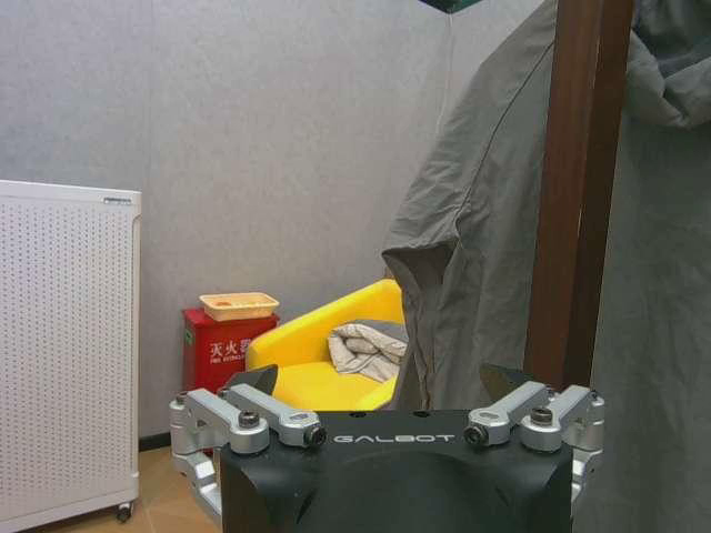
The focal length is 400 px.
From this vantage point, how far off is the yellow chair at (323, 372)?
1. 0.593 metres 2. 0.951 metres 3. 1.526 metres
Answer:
3
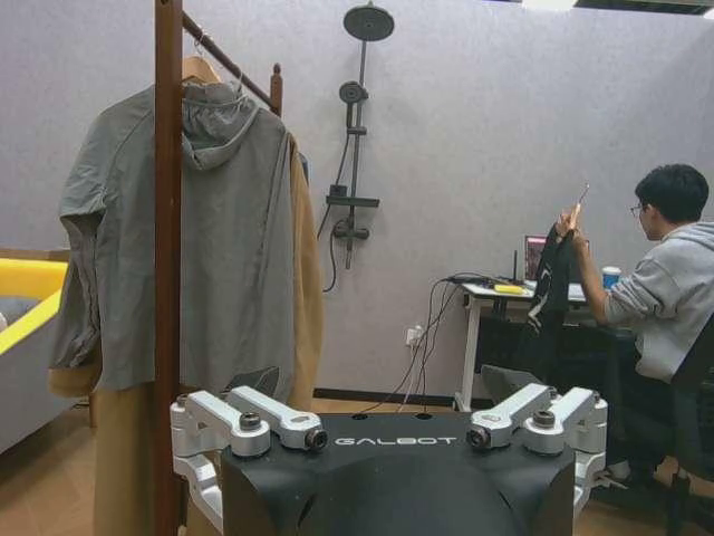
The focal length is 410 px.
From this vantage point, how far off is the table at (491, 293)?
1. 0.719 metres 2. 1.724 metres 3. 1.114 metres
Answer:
2
